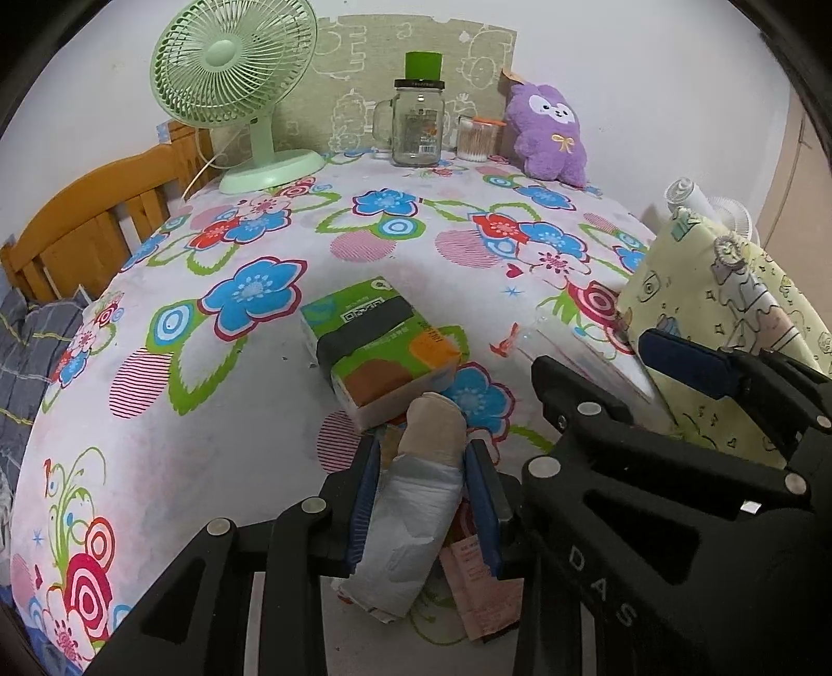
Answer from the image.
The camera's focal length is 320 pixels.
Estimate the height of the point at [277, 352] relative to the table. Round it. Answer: About 0 cm.
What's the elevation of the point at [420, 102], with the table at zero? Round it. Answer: About 10 cm.
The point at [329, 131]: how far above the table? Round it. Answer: About 4 cm.
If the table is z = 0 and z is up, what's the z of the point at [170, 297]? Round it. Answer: About 0 cm.
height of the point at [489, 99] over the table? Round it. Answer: About 12 cm.
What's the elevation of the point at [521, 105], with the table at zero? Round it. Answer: About 12 cm.
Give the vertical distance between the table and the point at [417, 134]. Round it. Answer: About 5 cm.
